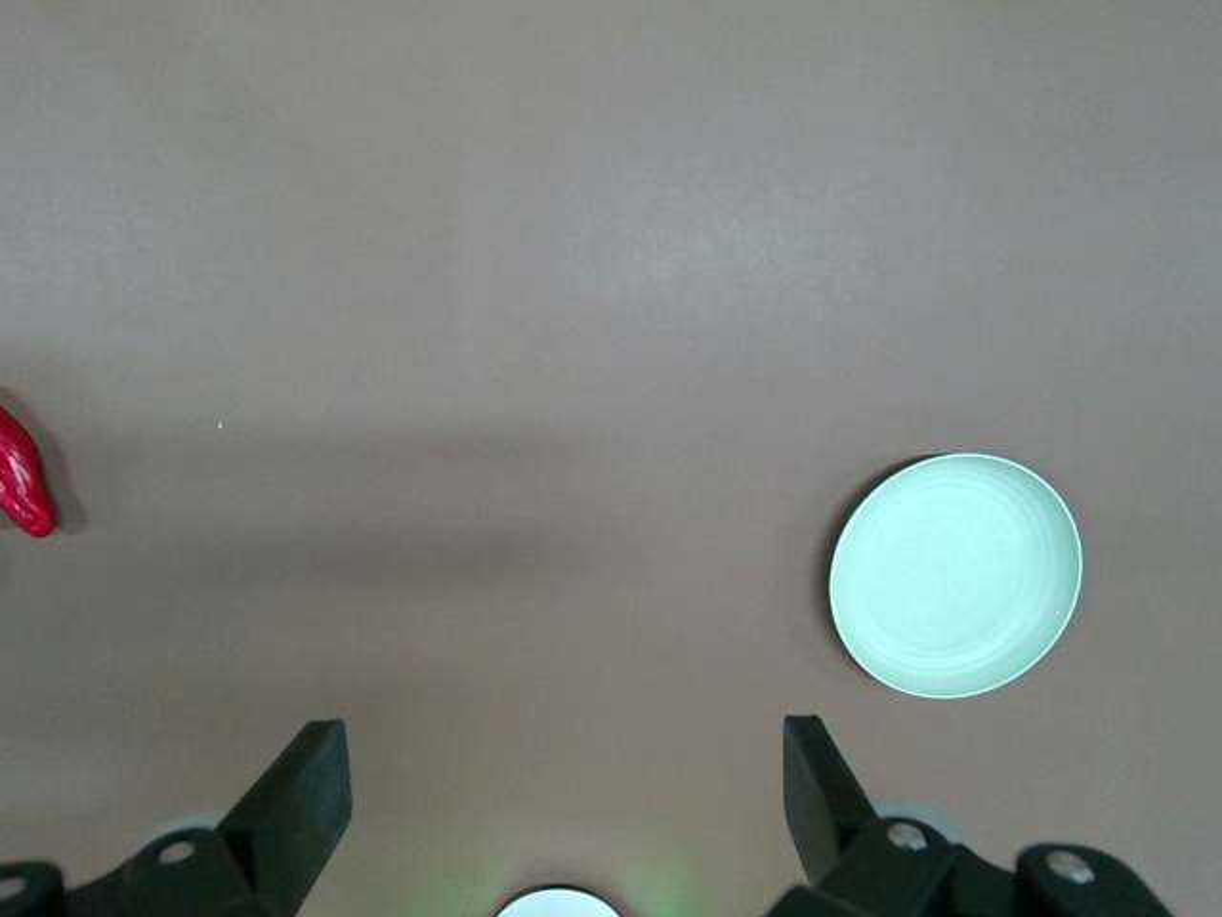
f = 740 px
object width the pale green plate @ x=957, y=564: 8.9 inches
